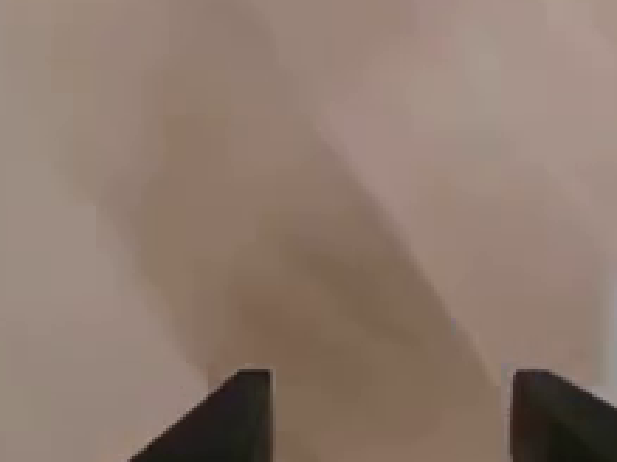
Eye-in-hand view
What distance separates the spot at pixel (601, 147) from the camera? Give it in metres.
0.176 m
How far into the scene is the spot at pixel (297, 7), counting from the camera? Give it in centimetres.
18.4 cm
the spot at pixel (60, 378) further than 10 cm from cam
Yep
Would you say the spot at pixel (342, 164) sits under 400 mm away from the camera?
Yep
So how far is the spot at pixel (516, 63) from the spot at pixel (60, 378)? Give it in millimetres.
113 mm
